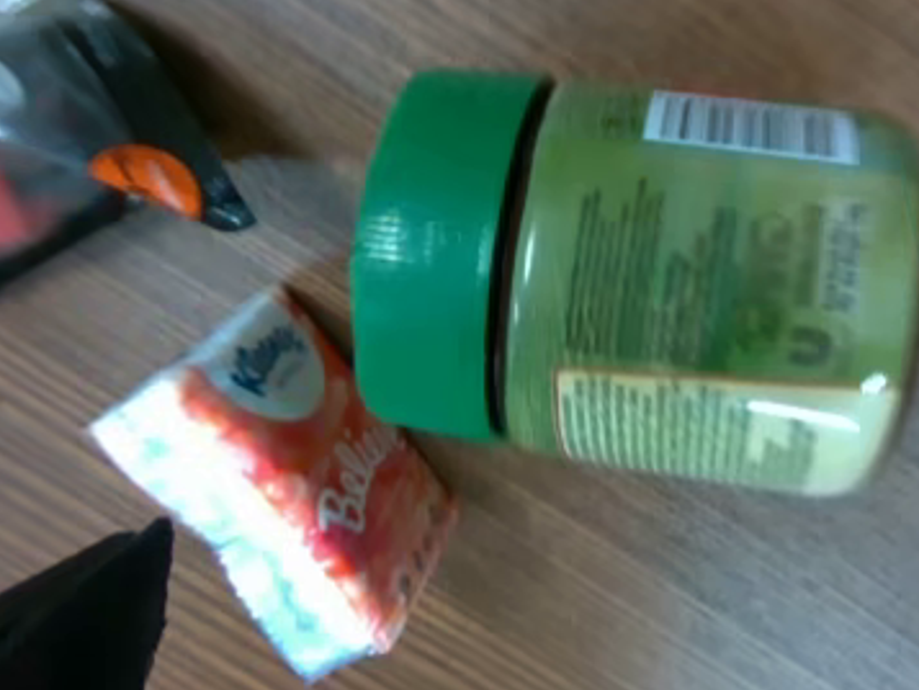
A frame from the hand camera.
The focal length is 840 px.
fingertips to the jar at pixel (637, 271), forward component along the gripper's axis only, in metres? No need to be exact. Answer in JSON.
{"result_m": 0.03}

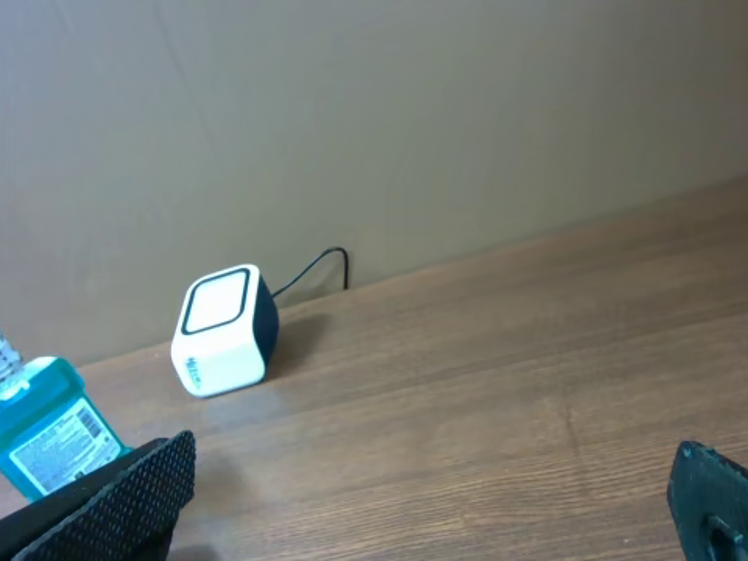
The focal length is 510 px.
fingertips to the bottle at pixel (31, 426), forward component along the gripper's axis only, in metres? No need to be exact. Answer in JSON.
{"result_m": 0.20}

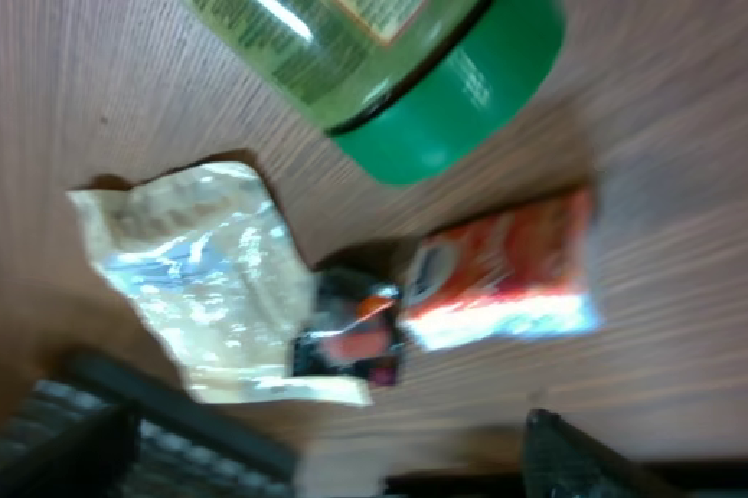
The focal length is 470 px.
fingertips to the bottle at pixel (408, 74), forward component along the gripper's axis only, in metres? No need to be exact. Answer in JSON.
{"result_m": 0.04}

